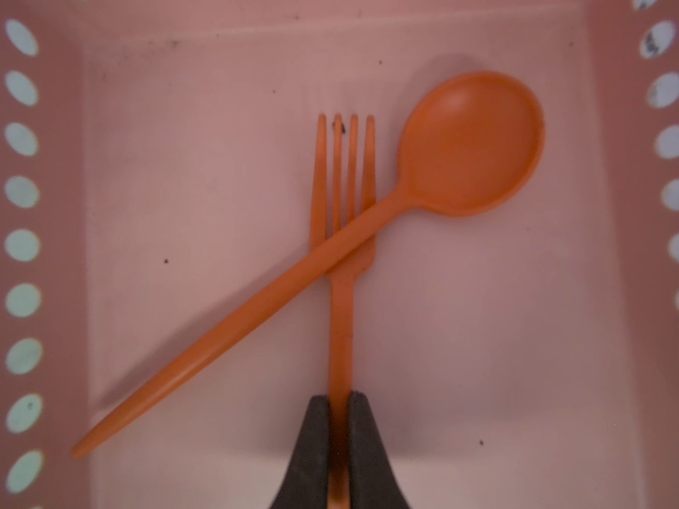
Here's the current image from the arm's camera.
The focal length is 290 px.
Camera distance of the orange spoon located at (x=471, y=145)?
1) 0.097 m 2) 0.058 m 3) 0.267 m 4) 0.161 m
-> 1
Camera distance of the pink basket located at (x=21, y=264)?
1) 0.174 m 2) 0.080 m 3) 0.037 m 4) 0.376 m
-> 2
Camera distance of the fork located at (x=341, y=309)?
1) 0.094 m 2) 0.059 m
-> 1
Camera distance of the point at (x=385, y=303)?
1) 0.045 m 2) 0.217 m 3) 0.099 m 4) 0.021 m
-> 3
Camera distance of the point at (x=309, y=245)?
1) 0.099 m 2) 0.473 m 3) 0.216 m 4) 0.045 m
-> 1
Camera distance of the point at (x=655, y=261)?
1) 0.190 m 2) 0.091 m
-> 2
